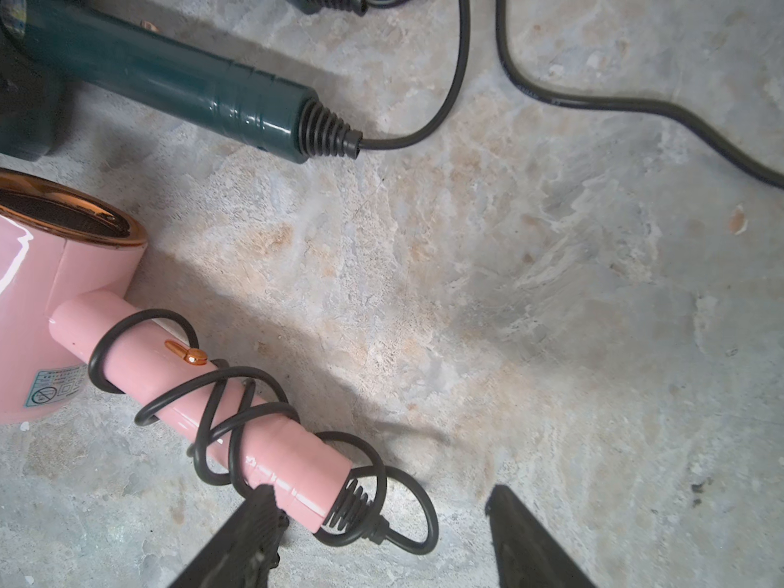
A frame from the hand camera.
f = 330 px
Along the gripper's own axes, the pink hair dryer located at (36, 252) is offset from the fingertips by 0.159 m left, 0.043 m up and 0.084 m forward.
